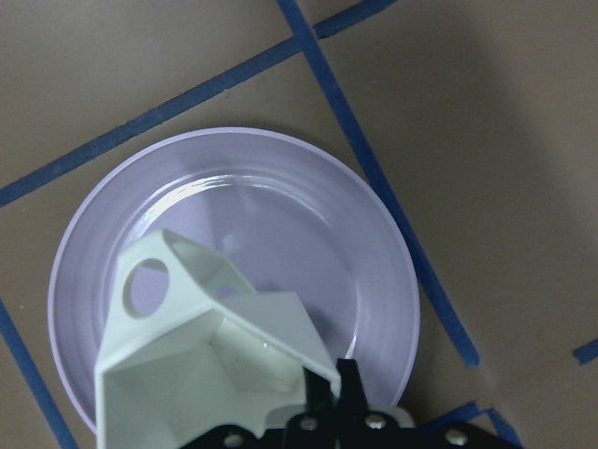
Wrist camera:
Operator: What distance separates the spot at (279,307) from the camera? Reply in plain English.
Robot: Maybe 19.7 centimeters.
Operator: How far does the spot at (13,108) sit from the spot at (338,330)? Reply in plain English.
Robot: Best guess: 23.3 centimeters.
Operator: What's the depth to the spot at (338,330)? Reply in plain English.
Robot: About 25.1 centimeters from the camera.
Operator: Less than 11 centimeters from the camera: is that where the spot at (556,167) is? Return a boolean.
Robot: false
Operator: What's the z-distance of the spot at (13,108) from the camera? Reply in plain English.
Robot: Roughly 25.7 centimeters from the viewpoint.
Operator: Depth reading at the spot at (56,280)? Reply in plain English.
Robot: Estimated at 23.5 centimeters.
